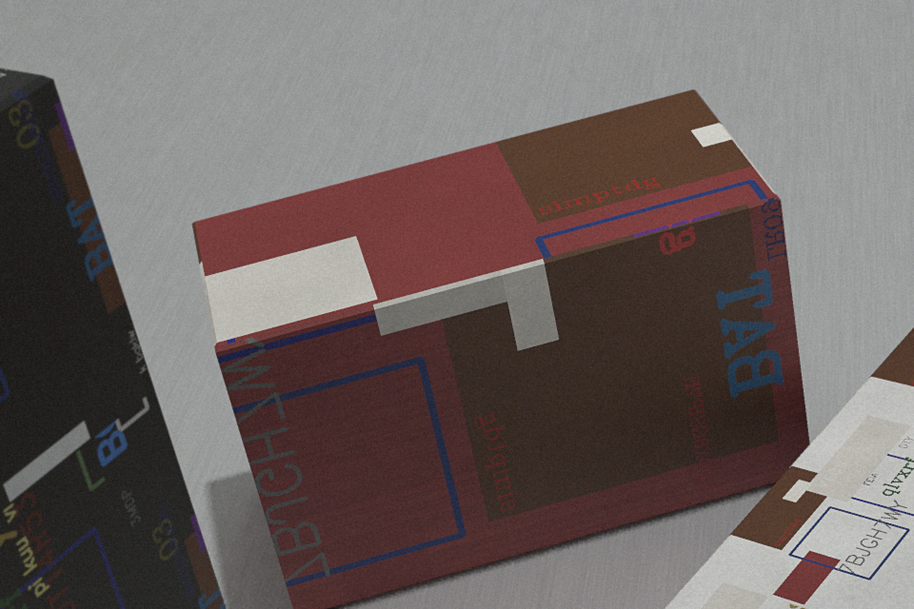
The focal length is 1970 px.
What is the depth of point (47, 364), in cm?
24.1
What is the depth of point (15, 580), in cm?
24.3
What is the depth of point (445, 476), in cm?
44.2
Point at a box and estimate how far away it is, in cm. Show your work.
Position in the image: (506, 346)
Edges: (236, 421), (789, 275)
Apparent span = √((789 − 236)² + (421 − 275)²) = 572 px
Actual span ≈ 12.5 cm
Distance from the camera = focal length × actual span ÷ apparent span = 1970 × 12.5 ÷ 572 = 43.1 cm
